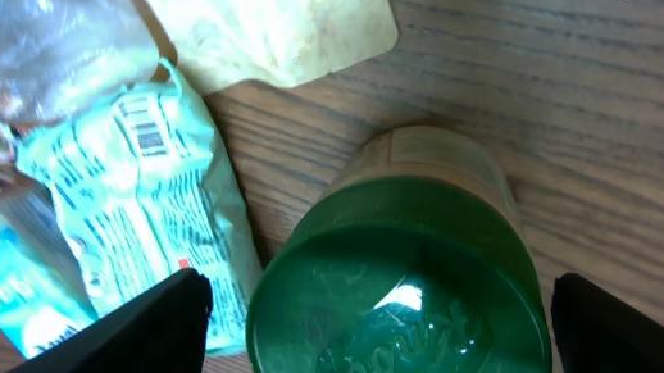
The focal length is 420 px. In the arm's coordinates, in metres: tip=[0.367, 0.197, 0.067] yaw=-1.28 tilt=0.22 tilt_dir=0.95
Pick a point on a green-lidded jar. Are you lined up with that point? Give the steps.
Green-lidded jar: at (398, 291)
Spot straight below the gripper: (389, 292)
Gap right in the picture ≈ 0.003 m
Gap up in the picture ≈ 0.011 m
Picture right, in the arm's axes = (cos(yaw), sin(yaw)) = (cos(-1.28), sin(-1.28)) = (0.287, -0.958)
Picture up, in the arm's axes = (-sin(yaw), cos(yaw)) = (0.958, 0.287)
Move = gap right × picture right + gap up × picture up = 0.003 × (0.287, -0.958) + 0.011 × (0.958, 0.287) = (0.011, 0.000) m
Goal = tip + move = (0.367, 0.197) + (0.011, 0.000) = (0.378, 0.197) m
Length of the move = √(0.011² + 0.000²) = 0.011 m
Lined up (within 0.02 m)? 0.011 < 0.02, so yes
